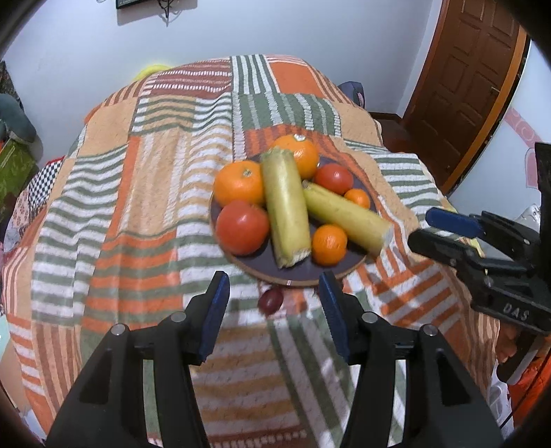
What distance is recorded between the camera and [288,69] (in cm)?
45.8

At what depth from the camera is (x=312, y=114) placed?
36.7cm

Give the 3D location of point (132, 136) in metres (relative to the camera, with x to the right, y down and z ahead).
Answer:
(-0.242, -0.147, 0.281)

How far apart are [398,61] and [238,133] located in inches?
73.95

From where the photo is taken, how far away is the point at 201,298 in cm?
9.2

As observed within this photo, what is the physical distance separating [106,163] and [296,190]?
1.027 feet

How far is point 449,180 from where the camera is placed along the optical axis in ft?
3.134

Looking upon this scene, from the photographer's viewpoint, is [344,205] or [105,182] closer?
[344,205]

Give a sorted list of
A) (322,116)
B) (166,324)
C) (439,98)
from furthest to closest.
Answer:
(439,98), (322,116), (166,324)

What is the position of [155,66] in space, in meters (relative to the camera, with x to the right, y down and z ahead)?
(-0.625, -0.812, 0.755)

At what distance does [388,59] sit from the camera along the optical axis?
1.171m

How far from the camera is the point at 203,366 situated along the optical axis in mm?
142

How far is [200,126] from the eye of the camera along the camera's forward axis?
325mm

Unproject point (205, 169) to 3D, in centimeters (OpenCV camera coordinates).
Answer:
(-8.9, -6.8, 25.6)

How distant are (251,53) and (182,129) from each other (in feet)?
3.345

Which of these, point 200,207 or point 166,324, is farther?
point 200,207

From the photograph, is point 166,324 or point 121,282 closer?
point 166,324

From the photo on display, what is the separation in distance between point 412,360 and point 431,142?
215.9 centimetres

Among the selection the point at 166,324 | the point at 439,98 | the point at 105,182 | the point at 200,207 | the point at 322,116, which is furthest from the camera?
the point at 439,98

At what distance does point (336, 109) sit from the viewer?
402 millimetres

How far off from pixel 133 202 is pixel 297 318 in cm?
22.6

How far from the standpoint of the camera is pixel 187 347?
0.213 feet

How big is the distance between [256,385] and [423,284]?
0.682 ft
